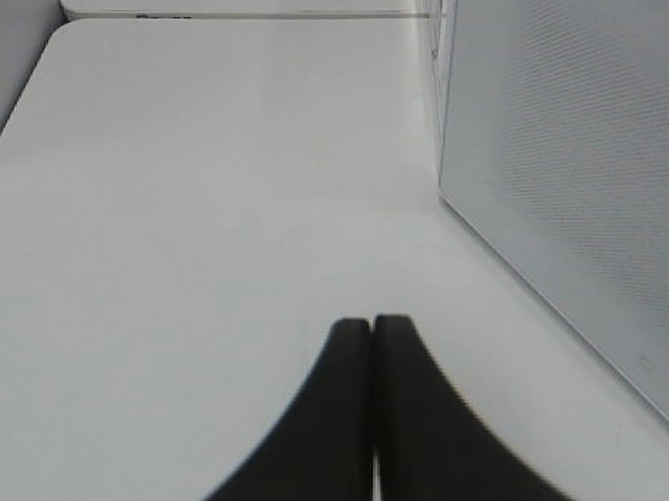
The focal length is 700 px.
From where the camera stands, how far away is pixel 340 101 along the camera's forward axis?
55.2 centimetres

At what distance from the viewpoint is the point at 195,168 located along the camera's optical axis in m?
0.519

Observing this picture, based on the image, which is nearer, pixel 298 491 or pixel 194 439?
pixel 298 491

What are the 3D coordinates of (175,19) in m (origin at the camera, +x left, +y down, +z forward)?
(0.144, -0.210, 0.636)

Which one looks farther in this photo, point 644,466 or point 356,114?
point 356,114

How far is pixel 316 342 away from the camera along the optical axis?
0.423 meters

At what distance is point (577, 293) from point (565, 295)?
12 mm

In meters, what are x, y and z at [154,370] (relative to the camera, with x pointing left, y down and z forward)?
(0.103, 0.069, 0.420)

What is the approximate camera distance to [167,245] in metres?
0.476

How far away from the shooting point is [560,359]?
0.404 metres

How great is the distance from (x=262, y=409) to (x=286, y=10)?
1.259ft

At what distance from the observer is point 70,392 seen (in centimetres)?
41.7

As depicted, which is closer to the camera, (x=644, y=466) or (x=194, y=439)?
(x=644, y=466)

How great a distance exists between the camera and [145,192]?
50.7cm

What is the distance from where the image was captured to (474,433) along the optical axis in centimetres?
8.4

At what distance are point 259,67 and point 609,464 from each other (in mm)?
399

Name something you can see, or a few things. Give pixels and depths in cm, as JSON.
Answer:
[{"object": "bench", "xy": [205, 212], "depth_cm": 49.2}]

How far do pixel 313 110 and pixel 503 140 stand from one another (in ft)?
0.675
